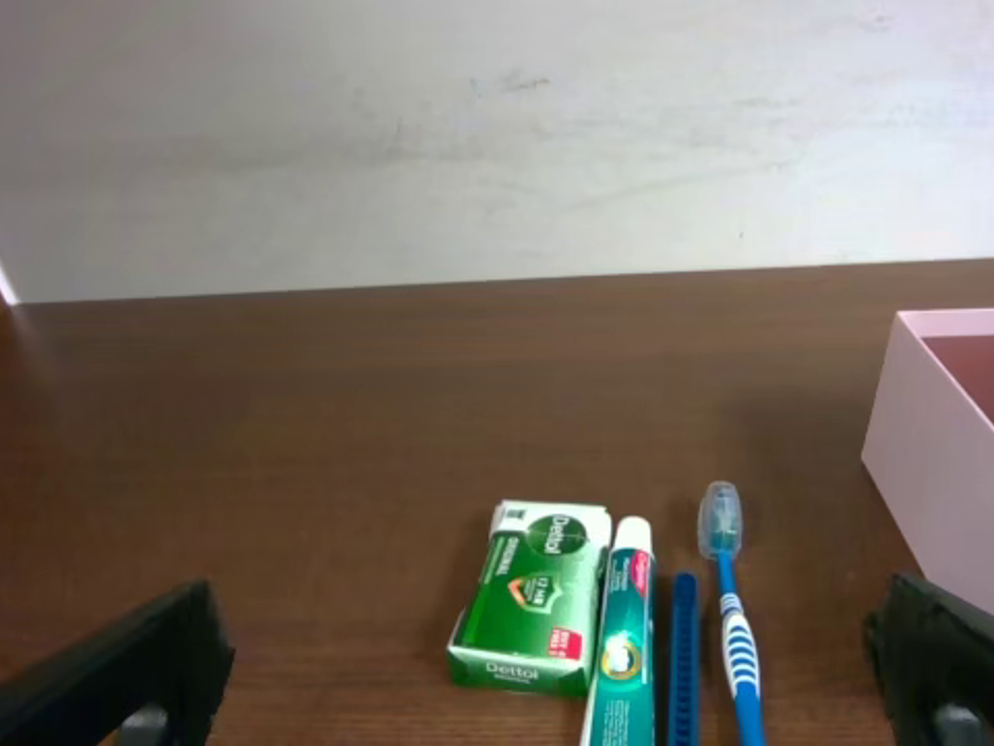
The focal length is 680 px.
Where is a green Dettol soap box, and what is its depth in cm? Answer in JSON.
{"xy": [527, 624], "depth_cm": 26.7}
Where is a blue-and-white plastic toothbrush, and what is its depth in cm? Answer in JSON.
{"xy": [721, 508], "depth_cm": 32.5}
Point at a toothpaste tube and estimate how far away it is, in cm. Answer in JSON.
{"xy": [620, 711], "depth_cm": 24.8}
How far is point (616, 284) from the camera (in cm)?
61.6
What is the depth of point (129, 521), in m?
0.377
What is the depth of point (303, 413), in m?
0.461
